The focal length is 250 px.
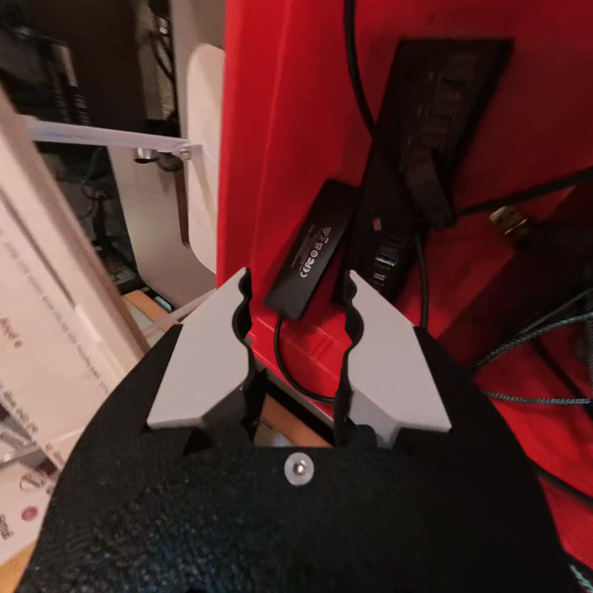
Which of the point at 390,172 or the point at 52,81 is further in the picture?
the point at 52,81

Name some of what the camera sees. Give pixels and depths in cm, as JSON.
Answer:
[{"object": "larger black hub", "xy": [442, 105], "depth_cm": 12.4}, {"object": "slim black USB hub", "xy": [310, 256], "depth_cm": 18.4}, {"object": "red bin", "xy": [272, 134], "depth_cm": 12.9}]

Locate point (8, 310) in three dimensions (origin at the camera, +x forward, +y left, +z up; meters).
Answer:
(0.128, 0.148, -0.007)

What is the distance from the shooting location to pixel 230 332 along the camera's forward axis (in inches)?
3.51

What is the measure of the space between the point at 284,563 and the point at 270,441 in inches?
14.91

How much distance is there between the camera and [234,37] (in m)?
0.093

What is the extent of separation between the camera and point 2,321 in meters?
0.127

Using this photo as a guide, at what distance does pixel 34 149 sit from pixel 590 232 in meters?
0.270

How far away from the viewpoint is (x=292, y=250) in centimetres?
18.8

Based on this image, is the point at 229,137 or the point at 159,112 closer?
the point at 229,137

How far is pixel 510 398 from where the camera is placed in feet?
0.573

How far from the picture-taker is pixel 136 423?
61mm

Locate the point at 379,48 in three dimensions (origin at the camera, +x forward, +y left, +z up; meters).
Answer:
(0.145, -0.048, 0.144)

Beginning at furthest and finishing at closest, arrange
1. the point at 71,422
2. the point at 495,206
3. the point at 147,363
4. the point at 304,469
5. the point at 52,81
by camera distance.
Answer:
the point at 52,81
the point at 71,422
the point at 495,206
the point at 147,363
the point at 304,469

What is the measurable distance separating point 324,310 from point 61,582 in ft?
0.634

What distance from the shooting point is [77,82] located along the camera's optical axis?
0.274 meters

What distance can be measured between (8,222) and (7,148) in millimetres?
35

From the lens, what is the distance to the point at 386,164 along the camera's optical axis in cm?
14.9
